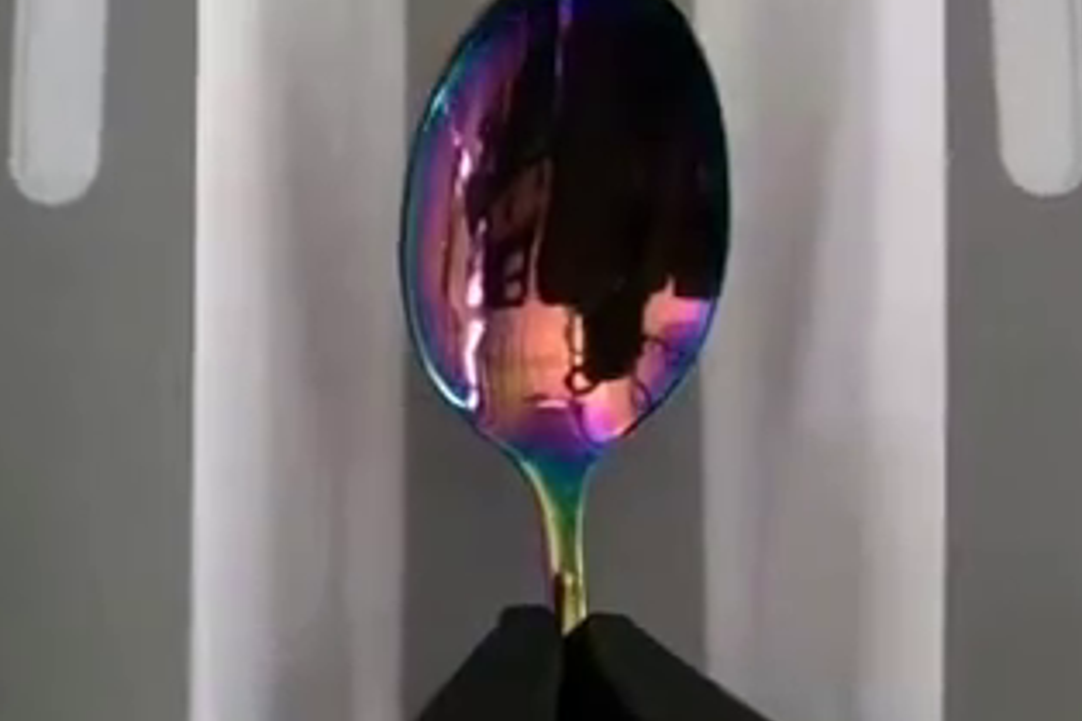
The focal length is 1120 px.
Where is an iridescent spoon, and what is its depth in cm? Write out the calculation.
Position in the image: (566, 205)
Endpoints: (402, 270), (710, 309)
Span in the image = sqrt((710 - 402)**2 + (309 - 270)**2) = 310 px
True span ~ 3.0 cm
Depth = focal length * true span / span in the image = 1120 * 3.0 / 310 = 10.8 cm
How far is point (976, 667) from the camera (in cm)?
12.3
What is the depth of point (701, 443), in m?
0.12
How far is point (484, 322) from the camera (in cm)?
10.8
